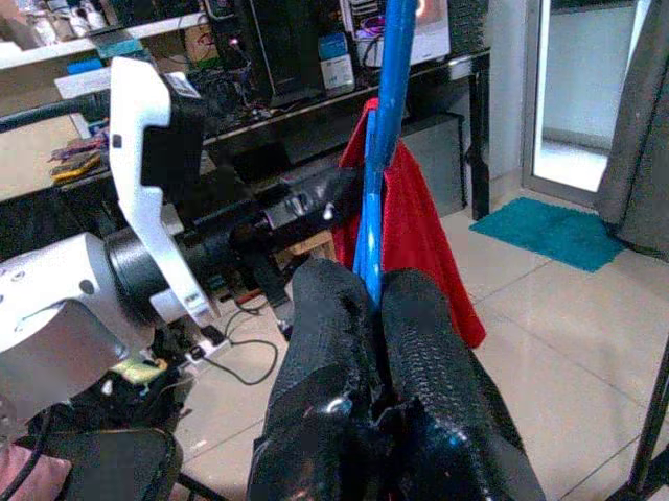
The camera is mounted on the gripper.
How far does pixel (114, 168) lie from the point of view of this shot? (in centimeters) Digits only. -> 16.1
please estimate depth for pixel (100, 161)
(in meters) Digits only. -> 1.143
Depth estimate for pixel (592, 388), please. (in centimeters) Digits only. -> 97.7
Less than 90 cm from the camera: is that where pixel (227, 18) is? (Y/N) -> N
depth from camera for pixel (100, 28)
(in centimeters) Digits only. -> 121.2
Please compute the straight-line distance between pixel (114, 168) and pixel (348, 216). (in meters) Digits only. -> 0.099
